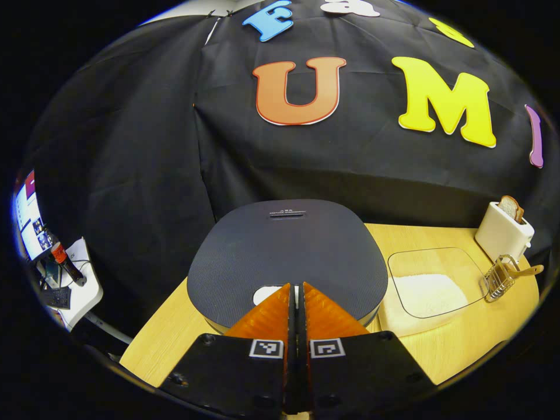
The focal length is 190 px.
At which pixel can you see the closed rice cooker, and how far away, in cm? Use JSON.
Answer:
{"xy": [286, 251], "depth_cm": 19.3}

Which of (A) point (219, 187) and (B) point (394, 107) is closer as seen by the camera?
(B) point (394, 107)

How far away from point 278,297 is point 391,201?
0.519 metres

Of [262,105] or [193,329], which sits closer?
[193,329]

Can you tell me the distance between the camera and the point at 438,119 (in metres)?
0.294

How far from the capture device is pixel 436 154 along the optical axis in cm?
35.2

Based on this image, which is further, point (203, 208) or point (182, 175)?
point (203, 208)

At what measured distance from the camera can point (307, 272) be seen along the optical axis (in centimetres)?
16.7

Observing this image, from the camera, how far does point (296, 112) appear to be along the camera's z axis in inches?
18.61

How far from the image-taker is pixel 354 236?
20.0 cm

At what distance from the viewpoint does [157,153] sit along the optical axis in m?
0.566

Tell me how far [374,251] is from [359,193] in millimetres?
389

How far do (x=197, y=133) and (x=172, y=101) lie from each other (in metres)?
0.203

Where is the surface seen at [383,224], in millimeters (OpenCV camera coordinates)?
(349, 55, 555)

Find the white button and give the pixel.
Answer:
(266, 293)

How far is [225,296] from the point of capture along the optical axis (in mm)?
150

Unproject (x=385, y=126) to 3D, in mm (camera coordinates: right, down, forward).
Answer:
(278, -261, 391)

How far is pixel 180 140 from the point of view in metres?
0.603

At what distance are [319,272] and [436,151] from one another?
49.8cm
